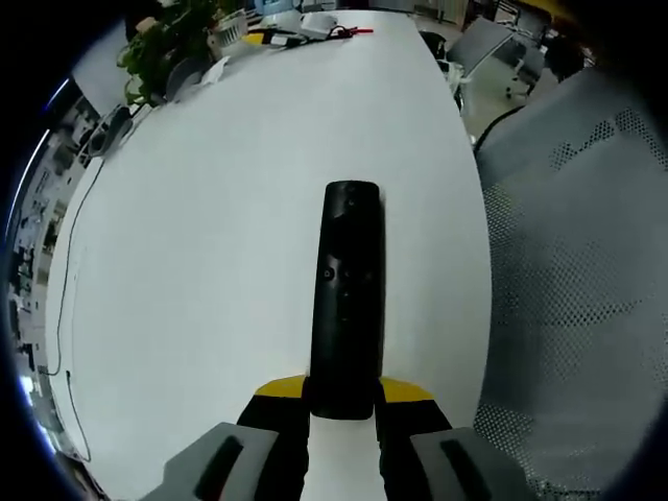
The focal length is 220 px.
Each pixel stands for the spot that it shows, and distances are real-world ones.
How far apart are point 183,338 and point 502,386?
23.6cm

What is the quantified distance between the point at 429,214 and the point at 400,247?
0.118 feet

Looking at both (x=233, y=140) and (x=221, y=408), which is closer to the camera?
(x=221, y=408)

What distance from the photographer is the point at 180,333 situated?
131 millimetres

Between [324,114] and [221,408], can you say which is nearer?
[221,408]

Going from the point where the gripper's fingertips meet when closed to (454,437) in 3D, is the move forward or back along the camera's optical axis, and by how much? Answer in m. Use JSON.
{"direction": "back", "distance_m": 0.078}

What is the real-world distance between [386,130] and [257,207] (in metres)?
0.135

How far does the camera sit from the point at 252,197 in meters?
0.160

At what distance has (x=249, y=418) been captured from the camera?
0.063m

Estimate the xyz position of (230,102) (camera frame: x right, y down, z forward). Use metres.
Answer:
(-0.161, -0.231, 0.215)

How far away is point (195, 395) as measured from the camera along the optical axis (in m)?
0.117

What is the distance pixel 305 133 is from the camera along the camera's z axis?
0.179 meters

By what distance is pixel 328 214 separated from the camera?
0.122m

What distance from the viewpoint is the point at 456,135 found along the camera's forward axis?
0.568 ft

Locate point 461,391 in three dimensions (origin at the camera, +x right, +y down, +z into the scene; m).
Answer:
(0.077, 0.082, 0.112)

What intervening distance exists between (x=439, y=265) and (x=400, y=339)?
5.5cm

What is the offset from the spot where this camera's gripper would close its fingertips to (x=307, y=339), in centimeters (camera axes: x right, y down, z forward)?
(-2.0, -0.6, 0.4)

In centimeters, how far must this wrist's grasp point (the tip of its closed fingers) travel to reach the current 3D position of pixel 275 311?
4.8

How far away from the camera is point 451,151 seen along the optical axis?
166 millimetres

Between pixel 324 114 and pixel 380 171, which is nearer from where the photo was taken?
pixel 380 171

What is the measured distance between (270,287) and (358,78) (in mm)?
279

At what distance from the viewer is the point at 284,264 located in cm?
14.2

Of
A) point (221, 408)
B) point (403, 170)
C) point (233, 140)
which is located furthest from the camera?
point (233, 140)

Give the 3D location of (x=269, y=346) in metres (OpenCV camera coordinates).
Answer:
(-0.047, 0.050, 0.127)

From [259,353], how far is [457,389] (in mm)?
131

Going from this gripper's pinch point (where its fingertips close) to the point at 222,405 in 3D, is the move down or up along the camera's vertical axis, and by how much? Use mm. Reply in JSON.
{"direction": "down", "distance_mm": 48}

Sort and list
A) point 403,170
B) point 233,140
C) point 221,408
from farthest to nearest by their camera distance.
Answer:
point 233,140
point 403,170
point 221,408
